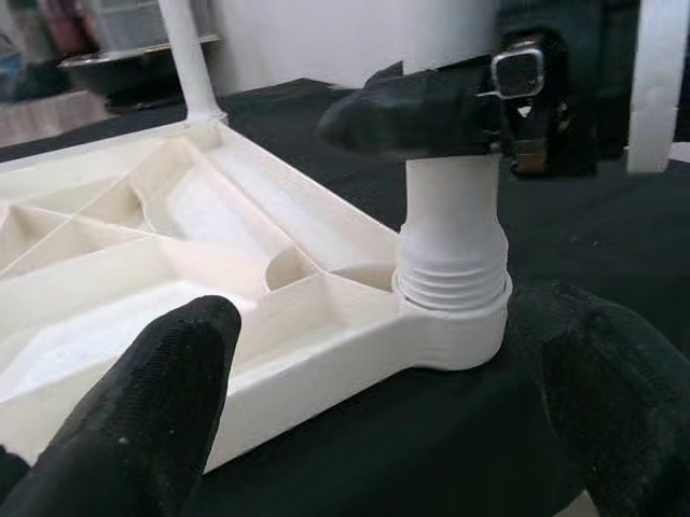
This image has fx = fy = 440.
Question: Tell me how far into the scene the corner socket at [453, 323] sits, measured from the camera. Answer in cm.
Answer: About 19.6 cm from the camera.

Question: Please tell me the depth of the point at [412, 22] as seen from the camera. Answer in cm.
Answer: About 13.7 cm from the camera.

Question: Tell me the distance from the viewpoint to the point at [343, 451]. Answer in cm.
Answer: I'd estimate 19.1 cm.

